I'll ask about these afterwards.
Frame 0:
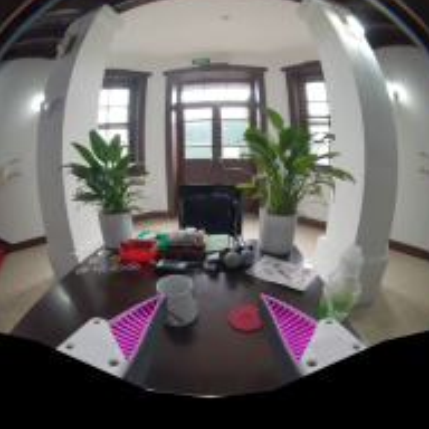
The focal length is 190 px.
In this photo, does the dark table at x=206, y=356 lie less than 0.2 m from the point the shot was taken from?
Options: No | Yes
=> No
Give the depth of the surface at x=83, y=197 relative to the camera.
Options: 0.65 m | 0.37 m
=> 0.65 m
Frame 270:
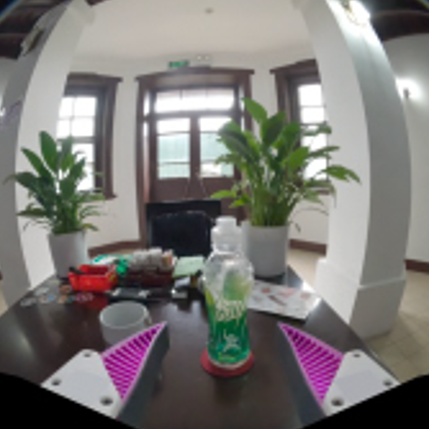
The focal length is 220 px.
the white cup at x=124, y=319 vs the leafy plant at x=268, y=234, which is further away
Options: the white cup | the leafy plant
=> the leafy plant
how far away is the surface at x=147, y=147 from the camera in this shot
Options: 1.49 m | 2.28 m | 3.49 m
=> 3.49 m
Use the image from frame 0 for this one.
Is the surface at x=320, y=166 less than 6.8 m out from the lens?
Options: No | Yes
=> Yes
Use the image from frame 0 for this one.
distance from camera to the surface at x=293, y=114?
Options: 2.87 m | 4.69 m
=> 2.87 m
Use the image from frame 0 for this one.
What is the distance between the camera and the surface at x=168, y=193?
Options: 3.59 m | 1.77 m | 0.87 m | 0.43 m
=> 3.59 m
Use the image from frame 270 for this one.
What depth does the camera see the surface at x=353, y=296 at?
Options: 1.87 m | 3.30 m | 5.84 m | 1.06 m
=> 1.06 m
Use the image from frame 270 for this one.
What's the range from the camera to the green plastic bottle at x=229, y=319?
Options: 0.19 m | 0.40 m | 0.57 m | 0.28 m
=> 0.28 m
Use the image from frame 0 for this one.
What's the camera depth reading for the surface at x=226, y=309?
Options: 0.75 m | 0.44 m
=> 0.44 m
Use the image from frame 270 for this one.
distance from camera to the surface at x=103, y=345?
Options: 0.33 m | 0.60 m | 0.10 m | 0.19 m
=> 0.33 m
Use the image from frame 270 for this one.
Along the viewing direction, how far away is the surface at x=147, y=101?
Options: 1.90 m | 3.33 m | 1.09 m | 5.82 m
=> 3.33 m
